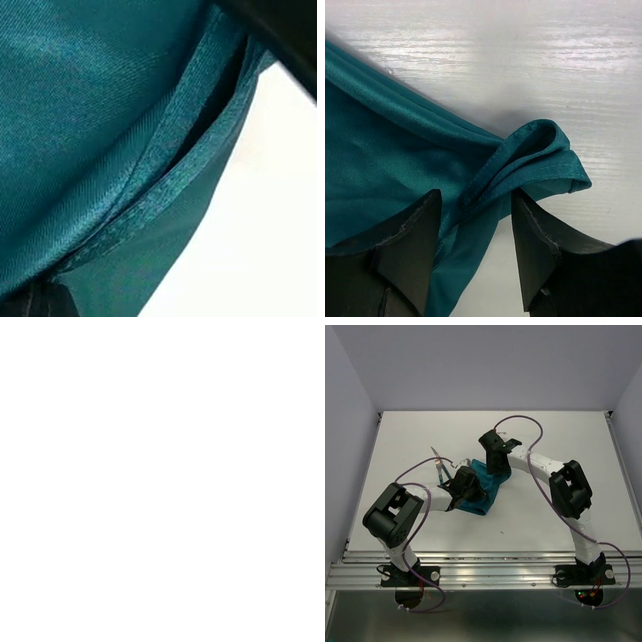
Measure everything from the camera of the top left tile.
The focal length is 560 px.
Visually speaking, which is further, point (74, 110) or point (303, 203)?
point (303, 203)

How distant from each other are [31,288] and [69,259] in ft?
0.050

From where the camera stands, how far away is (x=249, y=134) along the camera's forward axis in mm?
207

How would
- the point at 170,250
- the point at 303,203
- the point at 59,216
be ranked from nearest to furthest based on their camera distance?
1. the point at 59,216
2. the point at 170,250
3. the point at 303,203

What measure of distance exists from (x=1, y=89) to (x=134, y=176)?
4.0cm

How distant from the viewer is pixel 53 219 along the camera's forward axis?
0.449 ft

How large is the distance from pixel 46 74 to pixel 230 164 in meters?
0.089

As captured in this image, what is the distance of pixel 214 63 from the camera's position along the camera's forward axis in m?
0.155

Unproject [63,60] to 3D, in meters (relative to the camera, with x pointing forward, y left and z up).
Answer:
(0.135, 0.023, 0.023)

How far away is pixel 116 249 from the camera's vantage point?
155mm

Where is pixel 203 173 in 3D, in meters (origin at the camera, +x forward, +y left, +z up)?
(0.167, -0.012, -0.005)

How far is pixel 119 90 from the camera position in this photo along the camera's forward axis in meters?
0.145

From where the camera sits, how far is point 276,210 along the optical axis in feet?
0.750

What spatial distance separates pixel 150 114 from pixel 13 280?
0.056 meters

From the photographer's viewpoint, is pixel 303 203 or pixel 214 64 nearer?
pixel 214 64

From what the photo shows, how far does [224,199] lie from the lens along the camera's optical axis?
20.4 centimetres

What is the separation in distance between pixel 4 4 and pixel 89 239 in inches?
2.36

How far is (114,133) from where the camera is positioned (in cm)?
14.8

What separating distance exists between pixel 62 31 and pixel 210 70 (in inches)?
1.64

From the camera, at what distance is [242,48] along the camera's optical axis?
15.9 cm

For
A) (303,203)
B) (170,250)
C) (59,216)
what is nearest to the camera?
(59,216)

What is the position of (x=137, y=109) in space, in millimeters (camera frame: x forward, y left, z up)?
(150, 6, 13)
